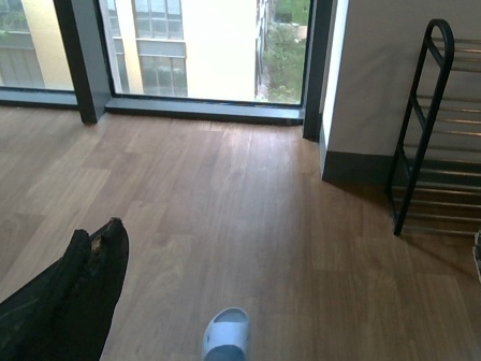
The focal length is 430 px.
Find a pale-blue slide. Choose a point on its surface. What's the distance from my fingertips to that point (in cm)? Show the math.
Where the fingertips would meet: at (296, 234), depth ≈ 10.2 cm
Pale-blue slide: at (224, 352), depth ≈ 70.5 cm
Forward = object depth - fingertip depth = 70.5 - 10.2 = 60.3 cm
Right of the fingertips ≈ -6.5 cm
Down from the fingertips ≈ 32.4 cm
Total distance = √(forward² + right² + down²) = √(60.3² + (-6.5)² + 32.4²) = 68.8 cm
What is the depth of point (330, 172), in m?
1.208
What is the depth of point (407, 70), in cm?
100.5
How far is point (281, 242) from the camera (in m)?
1.016
